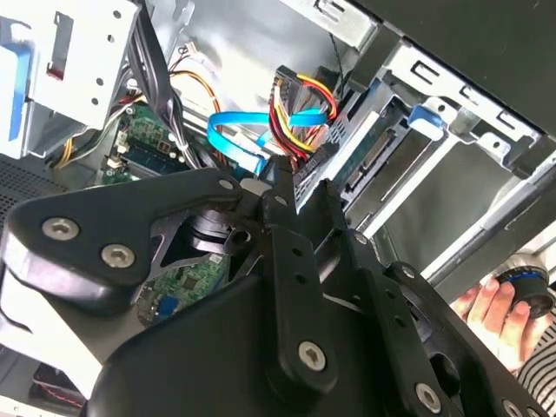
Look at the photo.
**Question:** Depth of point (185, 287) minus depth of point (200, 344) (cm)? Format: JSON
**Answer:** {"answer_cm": 36.7}

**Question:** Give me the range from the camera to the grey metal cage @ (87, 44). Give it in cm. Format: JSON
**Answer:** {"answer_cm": 14.6}

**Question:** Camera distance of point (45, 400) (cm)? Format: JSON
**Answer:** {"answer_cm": 31.0}

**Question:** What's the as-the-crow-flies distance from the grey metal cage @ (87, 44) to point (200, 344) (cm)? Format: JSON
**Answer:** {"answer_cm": 14.2}

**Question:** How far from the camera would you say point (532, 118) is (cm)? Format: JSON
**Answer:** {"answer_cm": 14.4}

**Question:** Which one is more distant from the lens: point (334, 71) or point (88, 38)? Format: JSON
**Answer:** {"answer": "point (334, 71)"}

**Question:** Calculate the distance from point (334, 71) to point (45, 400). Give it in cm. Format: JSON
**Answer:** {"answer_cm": 39.3}

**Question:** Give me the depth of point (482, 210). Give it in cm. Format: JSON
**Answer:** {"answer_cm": 21.0}

